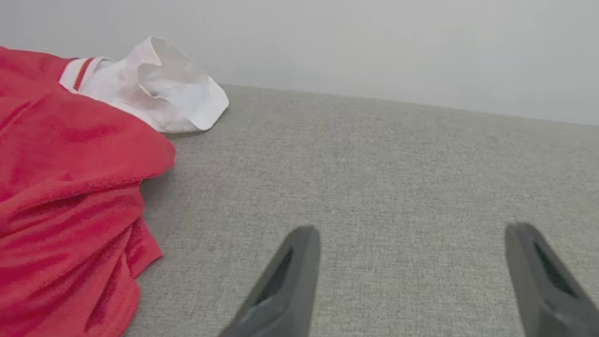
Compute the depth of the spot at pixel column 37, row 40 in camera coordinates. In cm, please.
I'd estimate 71.3 cm.
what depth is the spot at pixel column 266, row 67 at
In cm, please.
About 67.7 cm.
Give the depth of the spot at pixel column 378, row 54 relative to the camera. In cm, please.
I'd say 63.5 cm.
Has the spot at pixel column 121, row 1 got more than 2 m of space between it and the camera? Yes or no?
No.
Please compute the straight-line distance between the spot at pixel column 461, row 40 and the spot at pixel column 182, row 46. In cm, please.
About 37.1 cm apart.
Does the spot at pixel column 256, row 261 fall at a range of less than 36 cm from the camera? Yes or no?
Yes.
